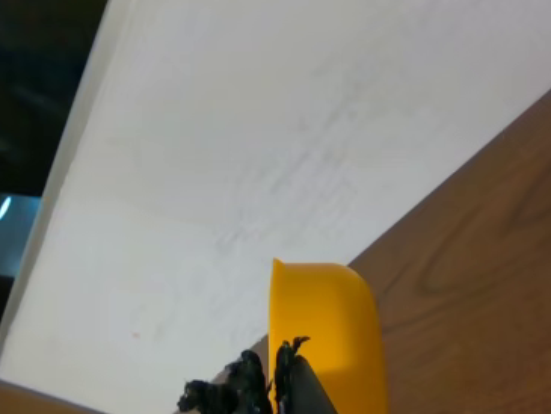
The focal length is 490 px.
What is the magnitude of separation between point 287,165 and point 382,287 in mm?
169

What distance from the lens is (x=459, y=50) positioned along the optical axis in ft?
1.424

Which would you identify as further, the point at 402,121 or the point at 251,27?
the point at 402,121

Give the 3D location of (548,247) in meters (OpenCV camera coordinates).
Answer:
(0.205, 0.030, 0.373)

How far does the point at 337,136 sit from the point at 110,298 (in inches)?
17.13

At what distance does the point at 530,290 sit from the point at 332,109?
23.5 centimetres

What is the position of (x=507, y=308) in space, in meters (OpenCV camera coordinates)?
(0.178, 0.078, 0.379)

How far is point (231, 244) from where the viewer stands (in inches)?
24.36

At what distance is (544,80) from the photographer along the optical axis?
446 millimetres

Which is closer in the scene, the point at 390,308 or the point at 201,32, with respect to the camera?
the point at 201,32

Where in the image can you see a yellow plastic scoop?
(329,355)

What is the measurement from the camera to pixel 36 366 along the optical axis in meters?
0.893

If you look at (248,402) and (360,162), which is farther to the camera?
(360,162)

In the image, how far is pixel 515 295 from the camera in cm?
37.9

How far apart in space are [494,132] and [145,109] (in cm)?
34.5

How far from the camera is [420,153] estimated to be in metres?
0.505

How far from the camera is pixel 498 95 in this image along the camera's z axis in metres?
0.459

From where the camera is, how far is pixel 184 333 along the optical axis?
768 millimetres
